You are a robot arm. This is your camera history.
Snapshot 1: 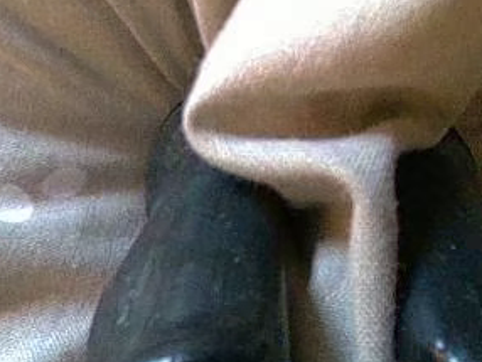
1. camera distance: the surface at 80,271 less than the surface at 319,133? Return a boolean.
False
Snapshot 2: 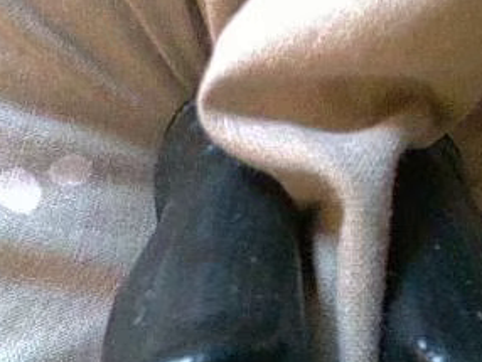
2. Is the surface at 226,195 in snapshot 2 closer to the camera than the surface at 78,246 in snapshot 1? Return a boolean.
True
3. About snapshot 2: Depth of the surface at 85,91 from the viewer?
8.7 centimeters
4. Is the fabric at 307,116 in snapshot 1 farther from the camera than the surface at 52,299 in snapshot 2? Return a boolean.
False
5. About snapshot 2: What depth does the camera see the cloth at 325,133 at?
6.1 centimeters
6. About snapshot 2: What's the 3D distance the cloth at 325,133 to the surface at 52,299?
4.6 centimeters
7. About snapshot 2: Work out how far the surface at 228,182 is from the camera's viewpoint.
6.2 centimeters
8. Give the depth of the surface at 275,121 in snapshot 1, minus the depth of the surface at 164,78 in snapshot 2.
-2.5 centimeters
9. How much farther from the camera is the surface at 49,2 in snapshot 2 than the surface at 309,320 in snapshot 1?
2.1 centimeters
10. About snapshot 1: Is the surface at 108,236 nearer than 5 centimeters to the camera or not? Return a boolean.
False
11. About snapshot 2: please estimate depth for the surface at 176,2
8.1 centimeters
